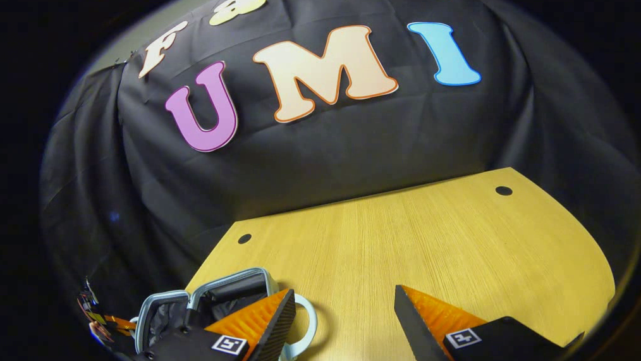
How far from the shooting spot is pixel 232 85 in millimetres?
526

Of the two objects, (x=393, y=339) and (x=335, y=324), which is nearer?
(x=393, y=339)

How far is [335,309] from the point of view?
1.014 feet

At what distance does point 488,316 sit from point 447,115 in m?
0.604

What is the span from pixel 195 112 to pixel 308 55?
1.347 feet

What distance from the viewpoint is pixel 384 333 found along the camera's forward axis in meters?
0.230

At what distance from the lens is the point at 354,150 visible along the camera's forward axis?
58.6 centimetres

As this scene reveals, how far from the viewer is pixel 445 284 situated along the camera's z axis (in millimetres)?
280

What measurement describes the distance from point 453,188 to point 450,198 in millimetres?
71

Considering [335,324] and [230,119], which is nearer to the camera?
[335,324]

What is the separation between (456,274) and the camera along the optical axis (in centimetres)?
28.7

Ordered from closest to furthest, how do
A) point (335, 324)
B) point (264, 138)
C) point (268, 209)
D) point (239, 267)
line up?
point (335, 324) → point (239, 267) → point (264, 138) → point (268, 209)

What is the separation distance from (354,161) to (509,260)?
51.3cm

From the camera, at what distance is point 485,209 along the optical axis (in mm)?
415

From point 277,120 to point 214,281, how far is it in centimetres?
50.6

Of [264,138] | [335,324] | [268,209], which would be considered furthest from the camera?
[268,209]

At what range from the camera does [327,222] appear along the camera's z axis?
59.4cm

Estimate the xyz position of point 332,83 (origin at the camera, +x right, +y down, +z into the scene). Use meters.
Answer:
(0.025, -0.316, 0.515)

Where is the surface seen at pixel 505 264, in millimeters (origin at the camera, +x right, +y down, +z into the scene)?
(375, 181, 246)

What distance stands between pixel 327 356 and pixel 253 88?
746mm

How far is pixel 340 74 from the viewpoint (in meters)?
0.503

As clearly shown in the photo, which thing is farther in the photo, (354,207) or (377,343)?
(354,207)

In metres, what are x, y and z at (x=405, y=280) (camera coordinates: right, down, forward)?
(0.164, 0.219, 0.325)
